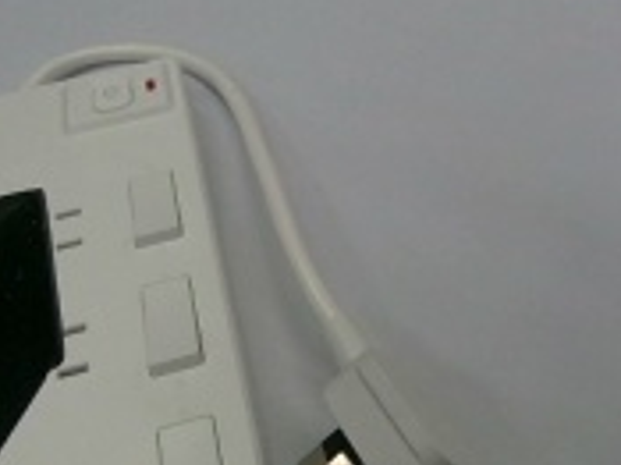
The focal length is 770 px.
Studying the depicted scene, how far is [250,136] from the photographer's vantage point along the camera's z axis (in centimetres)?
26.7

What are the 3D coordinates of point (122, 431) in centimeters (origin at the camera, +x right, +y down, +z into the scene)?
(-4.5, 4.7, 19.2)

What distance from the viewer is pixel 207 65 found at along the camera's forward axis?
0.310m

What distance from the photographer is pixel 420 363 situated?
222 mm

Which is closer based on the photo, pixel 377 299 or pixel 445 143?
pixel 377 299

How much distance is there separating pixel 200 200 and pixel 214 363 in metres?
0.058

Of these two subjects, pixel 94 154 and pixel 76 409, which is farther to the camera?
pixel 94 154

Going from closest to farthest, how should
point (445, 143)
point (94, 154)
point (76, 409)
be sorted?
point (76, 409) < point (94, 154) < point (445, 143)

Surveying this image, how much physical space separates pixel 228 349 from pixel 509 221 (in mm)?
105

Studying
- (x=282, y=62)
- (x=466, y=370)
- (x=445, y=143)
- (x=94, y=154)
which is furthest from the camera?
(x=282, y=62)

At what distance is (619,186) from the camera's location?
25.6cm

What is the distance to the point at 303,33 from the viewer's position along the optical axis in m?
0.330

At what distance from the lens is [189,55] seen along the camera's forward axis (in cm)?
31.7

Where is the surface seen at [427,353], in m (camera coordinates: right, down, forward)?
(0.034, 0.034, 0.224)

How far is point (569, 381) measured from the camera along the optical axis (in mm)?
213

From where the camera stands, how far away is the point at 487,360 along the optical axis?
22.0cm

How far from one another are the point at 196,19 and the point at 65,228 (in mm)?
146

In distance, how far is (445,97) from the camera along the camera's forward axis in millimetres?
294

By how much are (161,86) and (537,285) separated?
0.145m

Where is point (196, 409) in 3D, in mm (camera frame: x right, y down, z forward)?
(-27, 43, 193)

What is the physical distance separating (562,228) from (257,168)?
0.332 ft

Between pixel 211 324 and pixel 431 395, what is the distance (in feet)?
0.207
